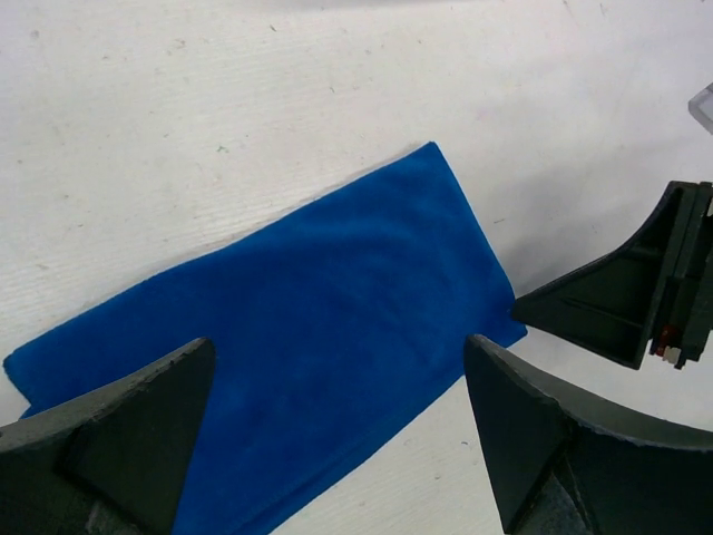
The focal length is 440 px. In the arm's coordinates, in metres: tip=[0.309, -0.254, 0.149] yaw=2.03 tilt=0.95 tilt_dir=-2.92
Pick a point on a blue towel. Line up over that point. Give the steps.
Blue towel: pixel (338, 314)
Where the gripper would land: (284, 324)
Gap right in the picture: about 0.034 m
Gap up in the picture: about 0.006 m
Picture right, in the arm's axes = (cos(yaw), sin(yaw)) = (cos(2.03), sin(2.03)) = (-0.443, 0.896)
Picture up, in the arm's axes = (-sin(yaw), cos(yaw)) = (-0.896, -0.443)
Move = gap right * picture right + gap up * picture up = 0.034 * (-0.443, 0.896) + 0.006 * (-0.896, -0.443) = (-0.020, 0.028) m
Goal = tip + move = (0.309, -0.254) + (-0.020, 0.028) = (0.289, -0.226) m
Distance to move = sqrt((-0.020)^2 + 0.028^2) = 0.034 m
Lined up to begin with (within 0.02 m)? 0.034 >= 0.02, so no
